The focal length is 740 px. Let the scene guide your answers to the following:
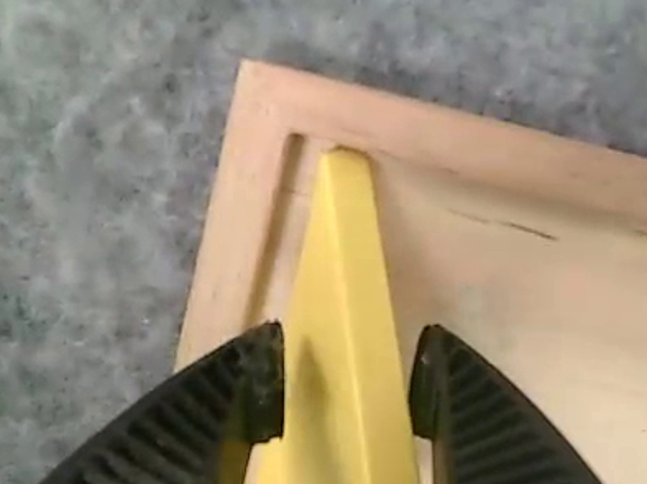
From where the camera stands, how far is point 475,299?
5.29 inches

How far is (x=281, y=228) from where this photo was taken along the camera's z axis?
13.3 cm

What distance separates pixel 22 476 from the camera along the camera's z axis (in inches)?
6.13

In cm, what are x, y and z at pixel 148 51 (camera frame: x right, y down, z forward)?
(-3.2, -3.4, 13.4)

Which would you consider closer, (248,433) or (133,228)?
(248,433)

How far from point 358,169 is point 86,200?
0.053m

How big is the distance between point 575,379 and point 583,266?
0.021 meters

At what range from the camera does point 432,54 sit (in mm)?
128

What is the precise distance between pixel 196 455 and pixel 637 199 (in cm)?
7.8

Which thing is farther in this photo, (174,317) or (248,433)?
(174,317)

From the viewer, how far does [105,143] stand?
0.138 metres

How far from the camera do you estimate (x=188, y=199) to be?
0.138 meters

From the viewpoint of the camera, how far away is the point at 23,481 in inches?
6.14

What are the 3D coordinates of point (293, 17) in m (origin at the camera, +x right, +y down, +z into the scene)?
(-0.005, -0.039, 0.129)

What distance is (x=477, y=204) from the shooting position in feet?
0.425

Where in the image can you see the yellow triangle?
(342, 266)

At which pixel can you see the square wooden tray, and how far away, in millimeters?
(572,176), 120 millimeters

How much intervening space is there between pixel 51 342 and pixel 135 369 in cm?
1.8
